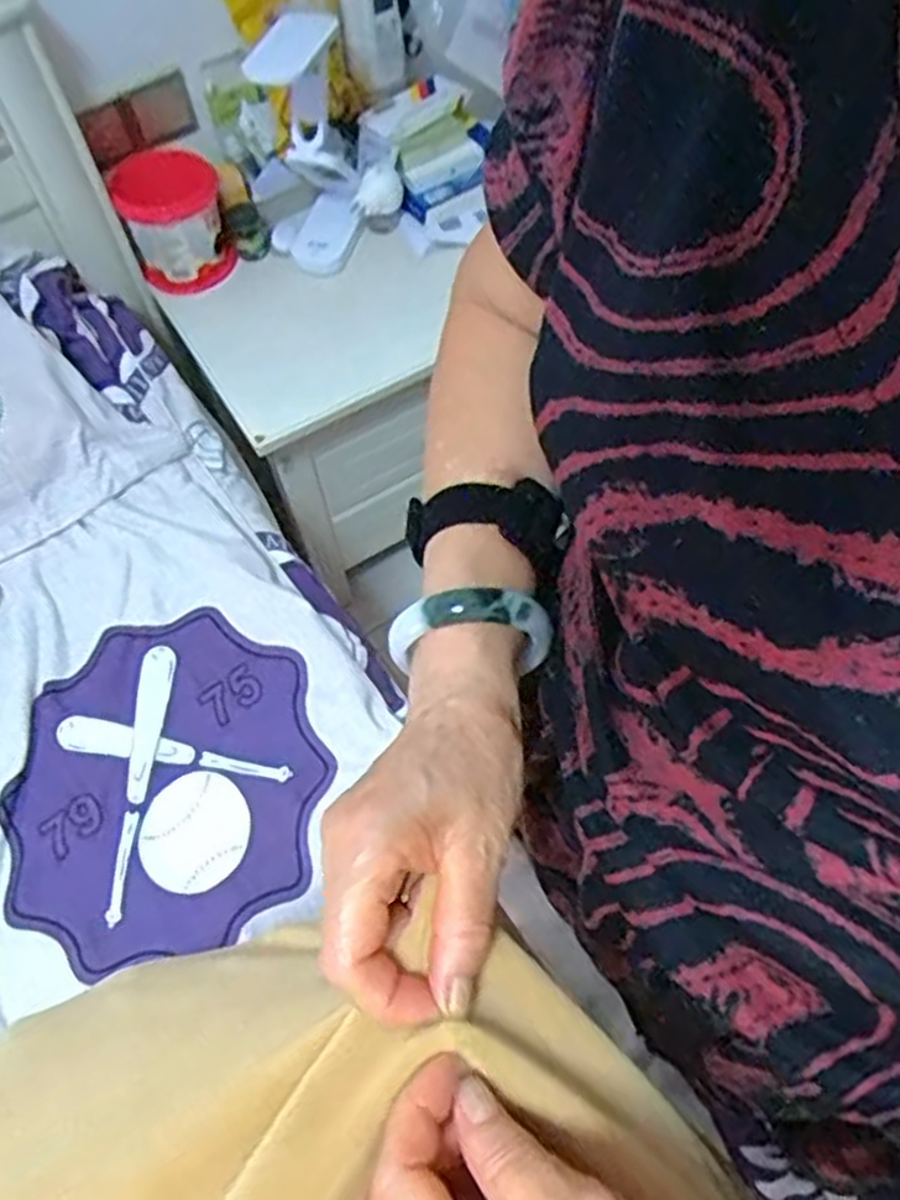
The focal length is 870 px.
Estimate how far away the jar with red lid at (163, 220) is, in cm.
118.0
